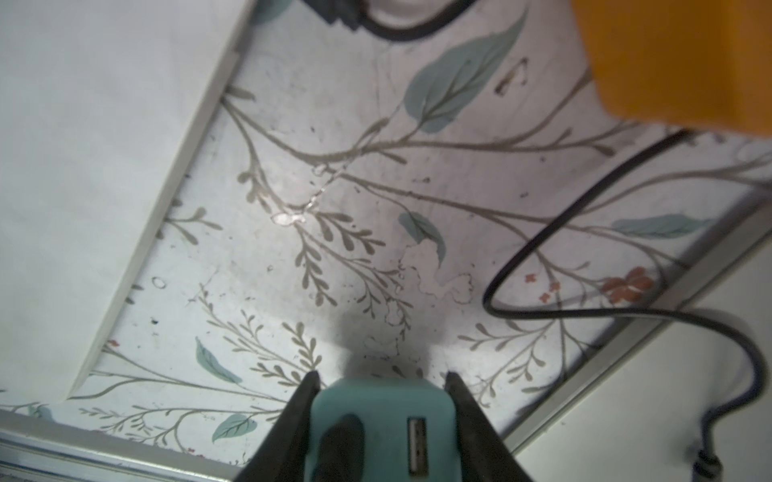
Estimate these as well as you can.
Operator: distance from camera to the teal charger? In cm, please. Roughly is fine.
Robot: 7 cm.
